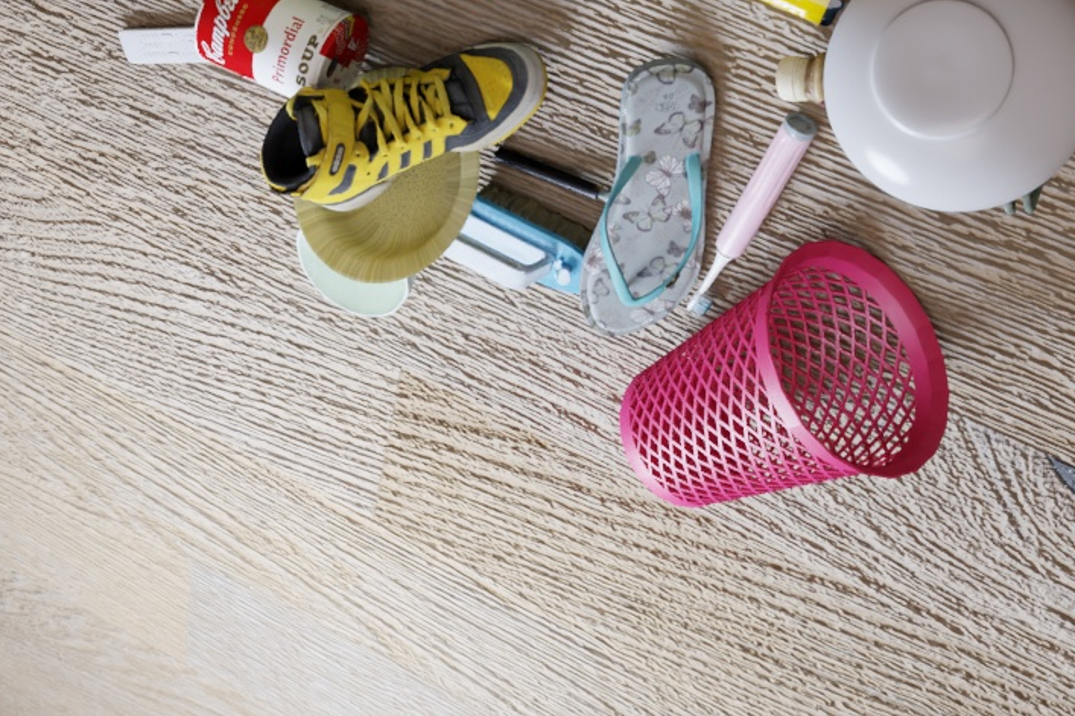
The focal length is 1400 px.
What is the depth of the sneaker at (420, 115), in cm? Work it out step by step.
Opposite edges: (261, 162), (545, 91)
Actual span across the line of sight ≈ 23.2 cm
Span in pixels = sqrt((545 - 261)^2 + (162 - 91)^2) = 293 px
Depth = focal length * actual span / span in pixels = 1400 * 23.2 / 293 = 110.9 cm
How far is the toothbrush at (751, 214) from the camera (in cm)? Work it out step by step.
Opposite edges: (806, 114), (692, 315)
Actual span across the line of sight ≈ 18.5 cm
Span in pixels = sqrt((806 - 692)^2 + (315 - 114)^2) = 231 px
Depth = focal length * actual span / span in pixels = 1400 * 18.5 / 231 = 112.1 cm
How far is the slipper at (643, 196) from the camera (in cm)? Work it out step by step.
Opposite edges: (686, 57), (621, 335)
Actual span across the line of sight ≈ 22.8 cm
Span in pixels = sqrt((686 - 621)^2 + (335 - 57)^2) = 285 px
Depth = focal length * actual span / span in pixels = 1400 * 22.8 / 285 = 112.0 cm
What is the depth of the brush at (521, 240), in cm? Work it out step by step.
Opposite edges: (462, 227), (580, 289)
Actual span across the line of sight ≈ 11.4 cm
Span in pixels = sqrt((580 - 462)^2 + (289 - 227)^2) = 133 px
Depth = focal length * actual span / span in pixels = 1400 * 11.4 / 133 = 120.0 cm
